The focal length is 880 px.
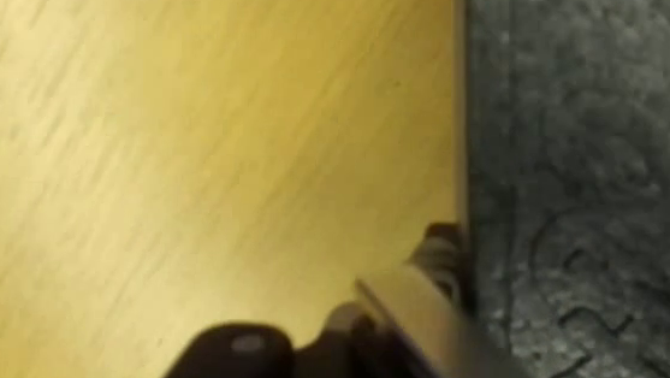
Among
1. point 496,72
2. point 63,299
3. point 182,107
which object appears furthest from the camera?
point 63,299

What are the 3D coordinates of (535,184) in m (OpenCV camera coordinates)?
(0.030, -0.001, 0.129)

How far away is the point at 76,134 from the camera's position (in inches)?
8.25

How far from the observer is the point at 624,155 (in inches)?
4.92

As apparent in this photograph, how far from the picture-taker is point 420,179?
201mm

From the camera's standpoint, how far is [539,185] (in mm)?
129

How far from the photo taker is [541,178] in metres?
0.13

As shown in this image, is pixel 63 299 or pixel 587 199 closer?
pixel 587 199

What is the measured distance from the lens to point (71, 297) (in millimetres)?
227

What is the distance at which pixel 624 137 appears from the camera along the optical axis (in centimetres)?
12.4

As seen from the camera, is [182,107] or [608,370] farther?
[182,107]

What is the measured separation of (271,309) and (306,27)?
0.07 metres

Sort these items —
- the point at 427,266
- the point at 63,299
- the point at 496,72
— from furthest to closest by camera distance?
the point at 63,299 → the point at 427,266 → the point at 496,72

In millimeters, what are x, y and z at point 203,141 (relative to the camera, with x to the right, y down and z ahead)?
(-29, -11, 206)

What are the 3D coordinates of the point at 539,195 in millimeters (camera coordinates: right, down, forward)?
(31, 1, 129)

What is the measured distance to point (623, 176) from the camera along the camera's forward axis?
12.6cm

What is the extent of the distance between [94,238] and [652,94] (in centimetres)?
14.4

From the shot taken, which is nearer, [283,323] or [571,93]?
[571,93]

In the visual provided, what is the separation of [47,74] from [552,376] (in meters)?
0.13

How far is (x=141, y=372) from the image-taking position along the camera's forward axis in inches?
9.17

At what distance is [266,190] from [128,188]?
0.03 m

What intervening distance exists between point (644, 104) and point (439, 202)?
0.08 meters
